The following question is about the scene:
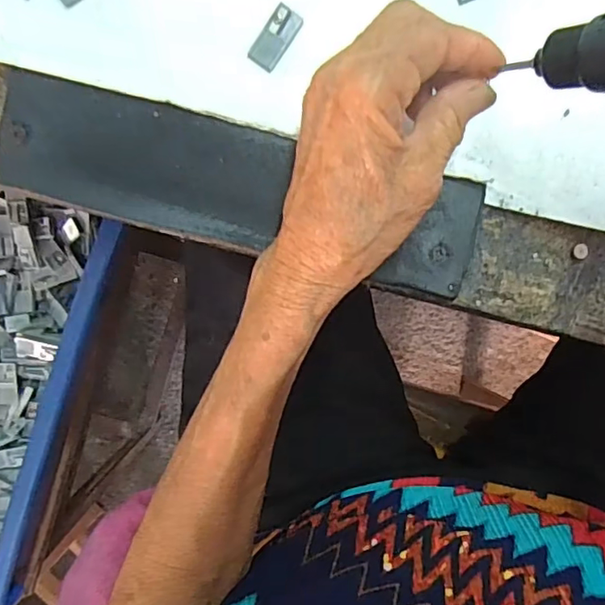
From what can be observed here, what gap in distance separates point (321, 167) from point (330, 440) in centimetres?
19.5

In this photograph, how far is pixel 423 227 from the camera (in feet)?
0.86

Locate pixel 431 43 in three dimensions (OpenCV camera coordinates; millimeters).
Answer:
(47, -93, 203)

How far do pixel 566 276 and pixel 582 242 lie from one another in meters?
0.02

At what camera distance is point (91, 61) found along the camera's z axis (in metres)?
0.25

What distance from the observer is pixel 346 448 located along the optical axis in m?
0.35

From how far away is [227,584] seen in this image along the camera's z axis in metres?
0.25

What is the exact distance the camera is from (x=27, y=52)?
25.2 centimetres

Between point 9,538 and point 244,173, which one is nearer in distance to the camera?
point 244,173

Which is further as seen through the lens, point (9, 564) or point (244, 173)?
point (9, 564)

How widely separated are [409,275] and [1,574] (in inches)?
13.20

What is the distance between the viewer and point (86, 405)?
1.494 ft

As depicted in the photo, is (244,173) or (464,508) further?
(464,508)

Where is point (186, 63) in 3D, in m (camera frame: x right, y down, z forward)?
(-0.050, -0.104, 0.257)

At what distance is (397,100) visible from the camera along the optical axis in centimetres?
19.5

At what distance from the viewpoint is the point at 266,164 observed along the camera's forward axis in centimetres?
25.5

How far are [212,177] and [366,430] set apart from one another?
200 mm

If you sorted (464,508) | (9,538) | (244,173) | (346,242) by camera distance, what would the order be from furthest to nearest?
(9,538) > (464,508) > (244,173) > (346,242)

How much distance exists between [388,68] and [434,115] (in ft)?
0.11

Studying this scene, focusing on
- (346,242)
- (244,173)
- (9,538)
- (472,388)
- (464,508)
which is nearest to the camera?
(346,242)

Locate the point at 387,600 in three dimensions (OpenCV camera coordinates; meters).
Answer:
(0.039, 0.137, 0.241)

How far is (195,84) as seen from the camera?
25.5 centimetres

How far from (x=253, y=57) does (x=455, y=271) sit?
0.14 m
